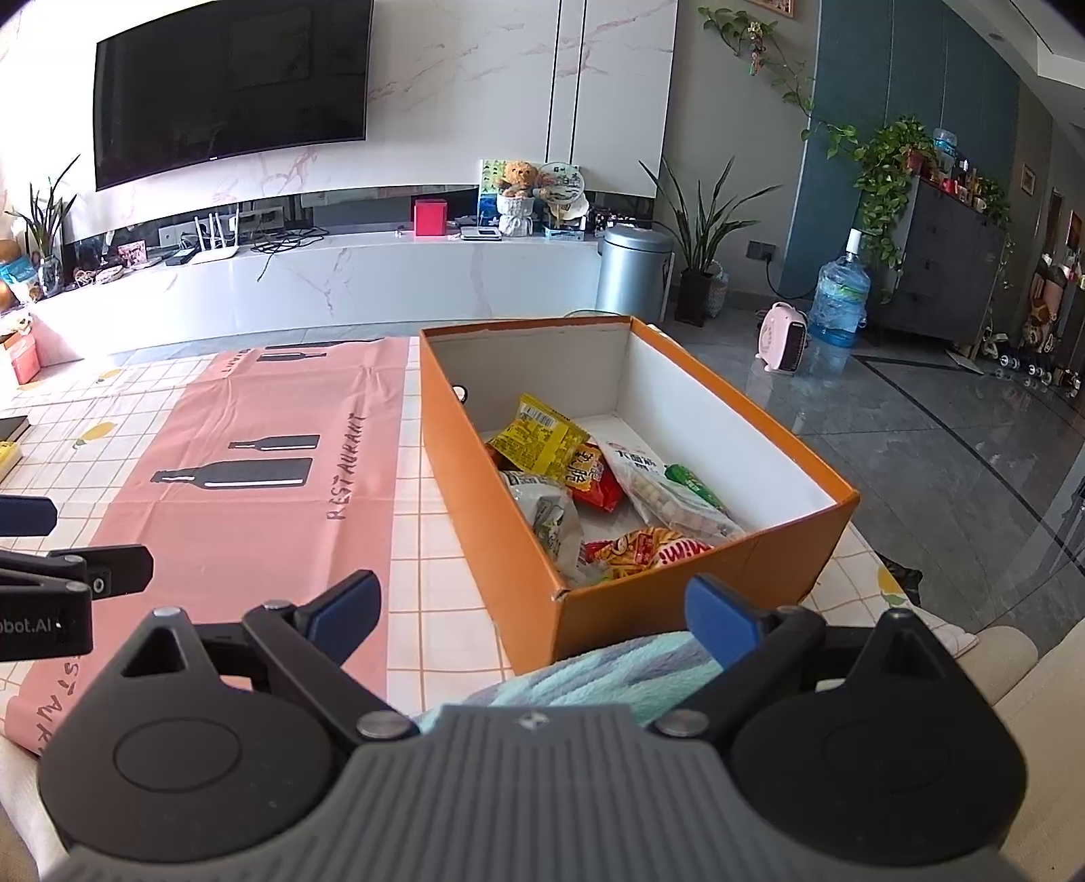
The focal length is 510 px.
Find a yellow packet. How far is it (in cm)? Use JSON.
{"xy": [540, 442], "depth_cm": 40.0}
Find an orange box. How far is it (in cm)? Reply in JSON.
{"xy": [616, 374], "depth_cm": 51.5}
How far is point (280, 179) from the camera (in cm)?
156.6
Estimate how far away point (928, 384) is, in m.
1.884
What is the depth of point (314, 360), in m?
0.603
